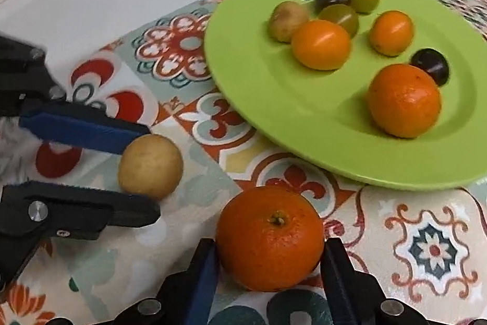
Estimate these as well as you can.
Measured lengthwise in real life, which is shorter, the orange seen at x=271, y=238 or the tan round fruit seen at x=151, y=166?
The tan round fruit
To reach the orange seen at x=271, y=238, which vertical direction in the picture must the tan round fruit seen at x=151, y=166 travel?
Down
To be centred horizontally in the shot, must the tan round fruit seen at x=151, y=166 move to the right or to the left?
Right
Given that the orange seen at x=271, y=238 won't move, must the tan round fruit seen at x=151, y=166 go left or right to reach it?
Right
